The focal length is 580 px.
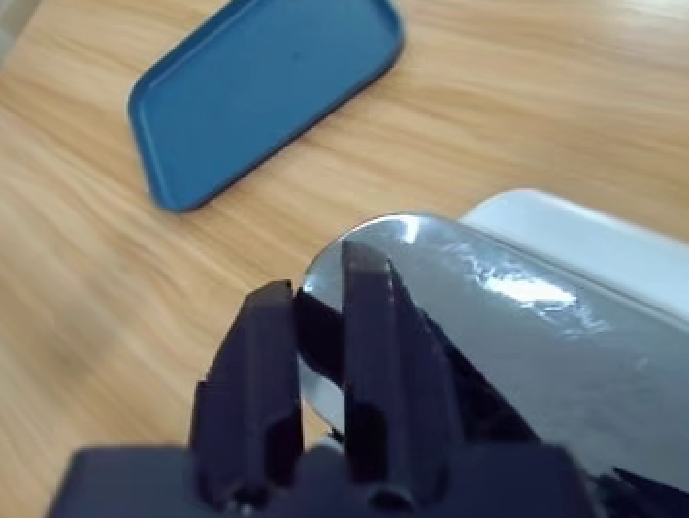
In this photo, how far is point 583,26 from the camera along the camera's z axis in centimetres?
37.6

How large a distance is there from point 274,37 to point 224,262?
0.198 m

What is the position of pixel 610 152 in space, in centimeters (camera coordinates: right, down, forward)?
(15.0, -6.0, 33.8)

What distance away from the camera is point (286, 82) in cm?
46.9

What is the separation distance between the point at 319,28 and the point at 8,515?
1.504ft

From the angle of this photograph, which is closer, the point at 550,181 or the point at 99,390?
the point at 550,181

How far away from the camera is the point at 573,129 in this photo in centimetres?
35.3

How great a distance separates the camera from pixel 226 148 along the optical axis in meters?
0.472

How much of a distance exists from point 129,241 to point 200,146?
0.101 meters

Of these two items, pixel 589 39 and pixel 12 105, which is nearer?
pixel 589 39

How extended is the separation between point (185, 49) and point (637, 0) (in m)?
0.361

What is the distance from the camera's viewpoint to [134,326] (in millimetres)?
447

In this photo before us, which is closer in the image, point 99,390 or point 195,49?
point 99,390

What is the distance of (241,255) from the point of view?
42.7cm

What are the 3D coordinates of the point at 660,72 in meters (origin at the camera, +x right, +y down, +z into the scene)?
(0.179, -0.105, 0.343)

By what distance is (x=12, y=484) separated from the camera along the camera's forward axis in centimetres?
44.1

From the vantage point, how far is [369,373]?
0.261 ft
